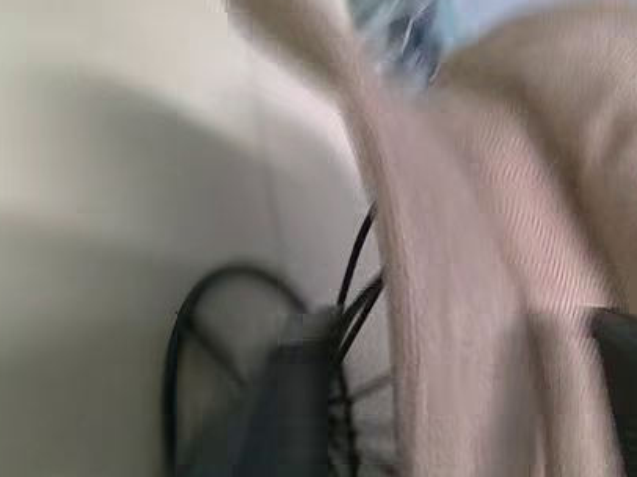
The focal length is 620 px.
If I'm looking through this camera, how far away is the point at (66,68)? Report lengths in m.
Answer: 0.214 metres
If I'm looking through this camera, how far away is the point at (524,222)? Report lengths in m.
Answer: 0.115 metres
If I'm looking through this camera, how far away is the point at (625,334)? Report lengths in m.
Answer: 0.090 metres
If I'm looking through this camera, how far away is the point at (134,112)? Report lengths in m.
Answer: 0.230 metres
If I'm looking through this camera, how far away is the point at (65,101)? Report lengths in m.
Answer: 0.208 metres
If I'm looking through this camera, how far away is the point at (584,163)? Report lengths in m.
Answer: 0.118 metres
